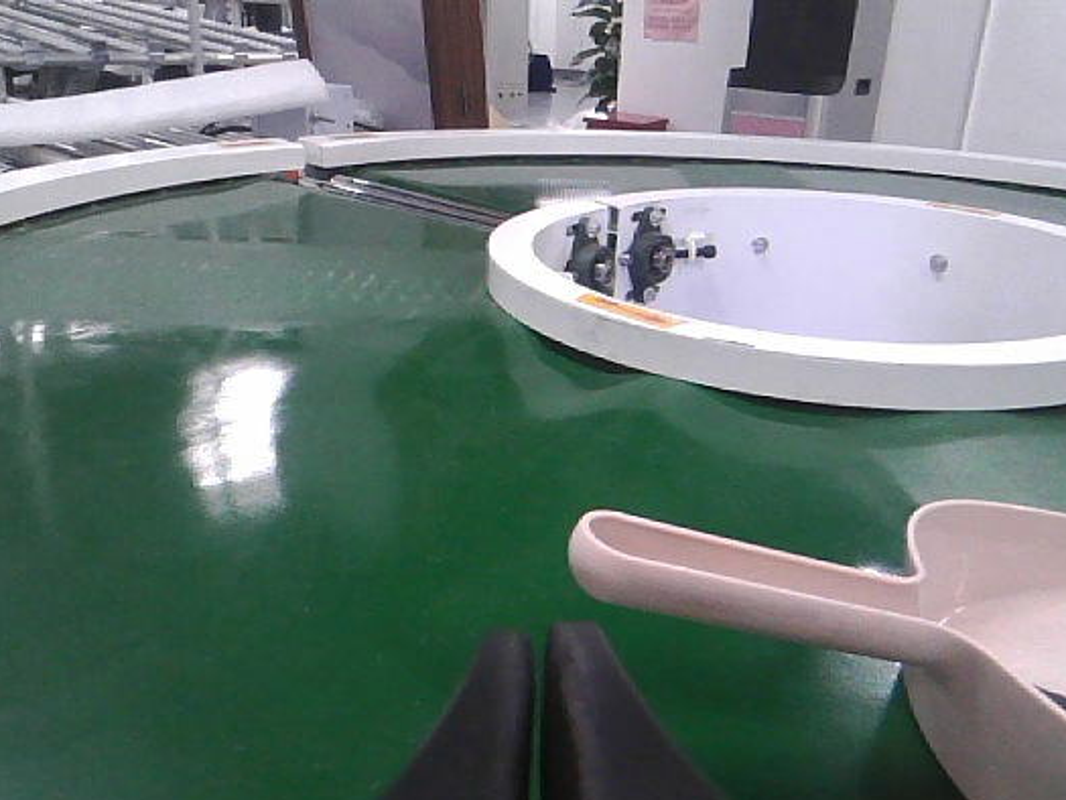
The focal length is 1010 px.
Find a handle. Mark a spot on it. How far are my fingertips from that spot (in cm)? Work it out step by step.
Where the fingertips would meet: at (540, 693), depth: about 12.0 cm
Handle: at (636, 563), depth: about 28.6 cm
Ahead = object depth - fingertip depth = 28.6 - 12.0 = 16.6 cm
Right of the fingertips: about 2.8 cm
Down from the fingertips: about 0.5 cm
Total distance = sqrt(ahead^2 + right^2 + down^2) = sqrt(16.6^2 + 2.8^2 + 0.5^2) = 16.8 cm
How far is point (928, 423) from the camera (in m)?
0.626
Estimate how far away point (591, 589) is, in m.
0.291
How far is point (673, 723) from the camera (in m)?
0.361
